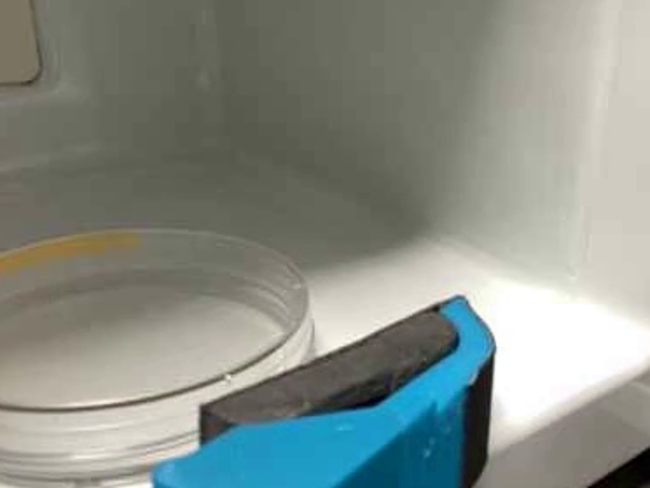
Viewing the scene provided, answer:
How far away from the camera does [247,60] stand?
0.365 meters

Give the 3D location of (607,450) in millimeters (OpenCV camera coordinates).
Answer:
(76, 56, 208)

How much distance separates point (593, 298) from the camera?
0.221 m

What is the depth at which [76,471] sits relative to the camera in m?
0.162

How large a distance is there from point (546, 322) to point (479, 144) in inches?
2.41

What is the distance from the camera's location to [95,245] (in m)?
0.245

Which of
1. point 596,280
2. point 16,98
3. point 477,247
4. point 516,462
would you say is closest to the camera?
point 516,462

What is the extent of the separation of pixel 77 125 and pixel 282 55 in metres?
0.102

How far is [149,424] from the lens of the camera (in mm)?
166

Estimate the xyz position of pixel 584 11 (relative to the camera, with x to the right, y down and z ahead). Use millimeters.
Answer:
(67, -60, 201)

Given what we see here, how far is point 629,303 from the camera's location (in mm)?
211

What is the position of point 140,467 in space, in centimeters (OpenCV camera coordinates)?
(-3.7, 4.5, 16.3)

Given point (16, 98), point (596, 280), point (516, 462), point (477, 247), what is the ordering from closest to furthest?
1. point (516, 462)
2. point (596, 280)
3. point (477, 247)
4. point (16, 98)

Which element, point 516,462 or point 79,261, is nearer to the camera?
point 516,462

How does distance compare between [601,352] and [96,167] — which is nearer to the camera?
[601,352]

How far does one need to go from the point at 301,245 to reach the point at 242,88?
4.99 inches

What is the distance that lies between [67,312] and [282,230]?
0.286 ft

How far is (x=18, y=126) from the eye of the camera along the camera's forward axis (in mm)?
356

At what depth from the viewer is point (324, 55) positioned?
312 millimetres

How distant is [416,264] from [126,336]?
0.312ft

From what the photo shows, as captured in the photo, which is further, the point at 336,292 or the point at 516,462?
the point at 336,292

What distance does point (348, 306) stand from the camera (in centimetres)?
23.5
